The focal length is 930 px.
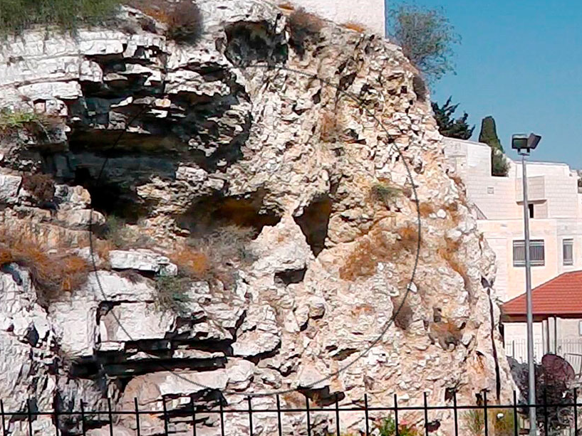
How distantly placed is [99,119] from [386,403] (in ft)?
20.5

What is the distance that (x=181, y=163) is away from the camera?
560 inches

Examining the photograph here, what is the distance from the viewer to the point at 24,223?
11904mm

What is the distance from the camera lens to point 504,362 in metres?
16.9

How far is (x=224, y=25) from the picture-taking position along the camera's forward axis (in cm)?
1413

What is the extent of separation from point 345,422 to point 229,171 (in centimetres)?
427

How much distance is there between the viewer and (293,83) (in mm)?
15659

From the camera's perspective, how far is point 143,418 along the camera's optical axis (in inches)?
452

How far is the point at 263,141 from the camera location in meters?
14.9

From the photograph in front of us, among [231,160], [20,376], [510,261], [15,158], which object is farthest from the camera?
[510,261]

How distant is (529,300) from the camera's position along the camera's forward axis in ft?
51.0

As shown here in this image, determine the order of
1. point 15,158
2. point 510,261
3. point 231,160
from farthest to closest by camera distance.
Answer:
point 510,261 > point 231,160 > point 15,158

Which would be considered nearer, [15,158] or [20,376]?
[20,376]

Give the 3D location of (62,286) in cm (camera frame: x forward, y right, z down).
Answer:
(1098, -271, 82)

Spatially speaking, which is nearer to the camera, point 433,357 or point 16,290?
point 16,290

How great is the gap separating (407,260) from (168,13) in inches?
226

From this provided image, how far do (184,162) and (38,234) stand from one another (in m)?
3.05

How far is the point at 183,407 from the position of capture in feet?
31.7

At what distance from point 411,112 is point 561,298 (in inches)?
416

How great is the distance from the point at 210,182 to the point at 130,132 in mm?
1608

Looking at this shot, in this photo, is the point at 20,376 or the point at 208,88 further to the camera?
the point at 208,88

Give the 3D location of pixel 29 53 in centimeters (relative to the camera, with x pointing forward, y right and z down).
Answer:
(1251, -352, -222)

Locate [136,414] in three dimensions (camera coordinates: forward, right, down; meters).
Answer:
(2.90, -0.48, 0.62)
